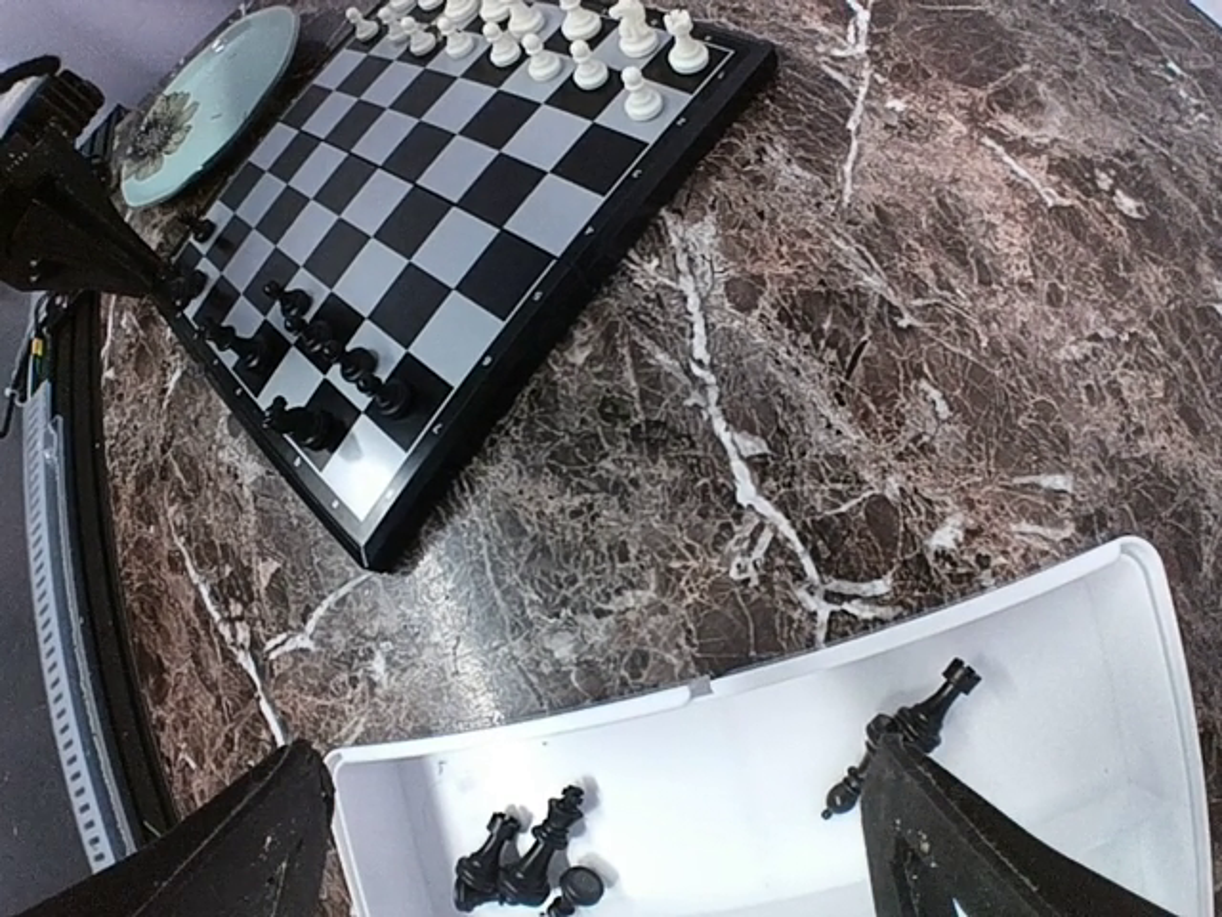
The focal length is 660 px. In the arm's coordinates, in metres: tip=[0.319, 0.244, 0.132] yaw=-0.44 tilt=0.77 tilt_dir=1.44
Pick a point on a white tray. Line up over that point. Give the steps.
White tray: at (707, 774)
Spot straight below the gripper: (701, 713)
Offset right in the image ≈ 0.002 m
Offset up in the image ≈ -0.021 m
Image right, in the arm's axes = (cos(yaw), sin(yaw)) = (cos(-0.44), sin(-0.44)) = (0.905, -0.426)
Image up, in the arm's axes = (-sin(yaw), cos(yaw)) = (0.426, 0.905)
Move = offset right × image right + offset up × image up = 0.002 × (0.905, -0.426) + (-0.021) × (0.426, 0.905) = (-0.007, -0.020) m
Target = tip + move = (0.319, 0.244) + (-0.007, -0.020) = (0.312, 0.224) m
Length of the move = √((-0.007)² + (-0.020)²) = 0.021 m
Lined up to begin with (within 0.02 m)? 0.021 ≥ 0.02, so no
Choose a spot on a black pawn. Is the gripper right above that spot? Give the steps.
Black pawn: at (478, 870)
Spot straight below the gripper: (701, 713)
Offset right in the image ≈ -0.076 m
Offset up in the image ≈ -0.059 m
Image right, in the arm's axes = (cos(yaw), sin(yaw)) = (cos(-0.44), sin(-0.44)) = (0.905, -0.426)
Image up, in the arm's axes = (-sin(yaw), cos(yaw)) = (0.426, 0.905)
Move = offset right × image right + offset up × image up = -0.076 × (0.905, -0.426) + (-0.059) × (0.426, 0.905) = (-0.094, -0.021) m
Target = tip + move = (0.319, 0.244) + (-0.094, -0.021) = (0.225, 0.223) m
Length of the move = √((-0.094)² + (-0.021)²) = 0.096 m
Lined up (within 0.02 m)? 0.096 ≥ 0.02, so no
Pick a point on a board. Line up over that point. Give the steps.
Board: at (447, 201)
Spot straight below the gripper: (701, 713)
Offset right in the image ≈ -0.099 m
Offset up in the image ≈ 0.212 m
Image right, in the arm's axes = (cos(yaw), sin(yaw)) = (cos(-0.44), sin(-0.44)) = (0.905, -0.426)
Image up, in the arm's axes = (-sin(yaw), cos(yaw)) = (0.426, 0.905)
Move = offset right × image right + offset up × image up = -0.099 × (0.905, -0.426) + 0.212 × (0.426, 0.905) = (0.001, 0.234) m
Target = tip + move = (0.319, 0.244) + (0.001, 0.234) = (0.320, 0.478) m
Length of the move = √(0.001² + 0.234²) = 0.234 m
Lined up to begin with (within 0.02 m)? 0.234 ≥ 0.02, so no
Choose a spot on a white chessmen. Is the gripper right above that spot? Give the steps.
White chessmen: at (642, 106)
Spot straight below the gripper: (701, 713)
Offset right in the image ≈ -0.006 m
Offset up in the image ≈ 0.235 m
Image right, in the arm's axes = (cos(yaw), sin(yaw)) = (cos(-0.44), sin(-0.44)) = (0.905, -0.426)
Image up, in the arm's axes = (-sin(yaw), cos(yaw)) = (0.426, 0.905)
Move = offset right × image right + offset up × image up = -0.006 × (0.905, -0.426) + 0.235 × (0.426, 0.905) = (0.095, 0.215) m
Target = tip + move = (0.319, 0.244) + (0.095, 0.215) = (0.414, 0.459) m
Length of the move = √(0.095² + 0.215²) = 0.235 m
Lined up (within 0.02 m)? 0.235 ≥ 0.02, so no
